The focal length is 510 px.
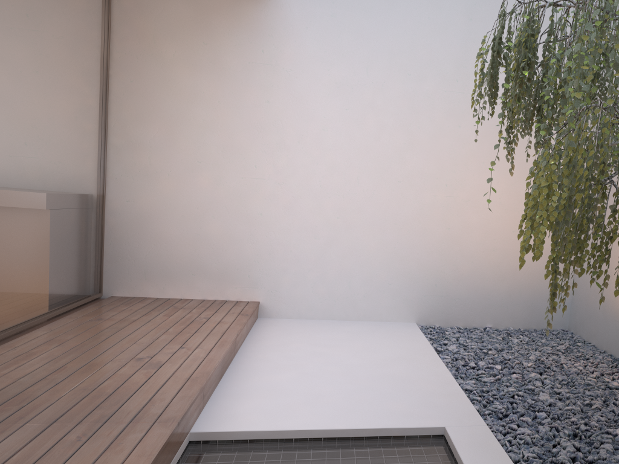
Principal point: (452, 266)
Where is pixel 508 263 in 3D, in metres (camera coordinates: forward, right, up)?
(4.62, 0.50, 0.03)

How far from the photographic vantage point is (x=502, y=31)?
233 cm

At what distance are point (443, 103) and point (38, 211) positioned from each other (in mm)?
2873

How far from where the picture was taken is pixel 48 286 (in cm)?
311

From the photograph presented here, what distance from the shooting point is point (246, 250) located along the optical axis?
13.4ft

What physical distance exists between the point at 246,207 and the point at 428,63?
1.88 metres

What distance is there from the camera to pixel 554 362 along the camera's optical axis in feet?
12.3

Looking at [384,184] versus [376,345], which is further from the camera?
[384,184]

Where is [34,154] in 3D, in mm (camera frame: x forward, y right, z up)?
(2860, -2367, 631)

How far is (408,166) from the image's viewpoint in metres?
4.29

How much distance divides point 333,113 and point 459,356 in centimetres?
219

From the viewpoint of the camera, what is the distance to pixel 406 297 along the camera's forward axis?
4.43 m

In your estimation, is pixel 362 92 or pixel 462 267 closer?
pixel 362 92

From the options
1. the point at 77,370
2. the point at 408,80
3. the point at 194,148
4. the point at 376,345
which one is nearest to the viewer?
the point at 77,370

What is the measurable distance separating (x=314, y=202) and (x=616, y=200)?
295 centimetres

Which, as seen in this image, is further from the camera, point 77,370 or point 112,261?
point 112,261

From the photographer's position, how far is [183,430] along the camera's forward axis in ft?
6.63

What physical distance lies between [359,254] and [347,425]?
2161mm

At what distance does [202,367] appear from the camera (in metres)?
2.51

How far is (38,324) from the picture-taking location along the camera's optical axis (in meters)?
3.06

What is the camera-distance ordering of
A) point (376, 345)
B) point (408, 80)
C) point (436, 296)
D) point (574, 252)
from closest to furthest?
1. point (574, 252)
2. point (376, 345)
3. point (408, 80)
4. point (436, 296)

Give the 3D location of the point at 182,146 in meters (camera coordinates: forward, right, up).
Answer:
(3.87, -2.08, 0.91)

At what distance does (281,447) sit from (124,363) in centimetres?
98
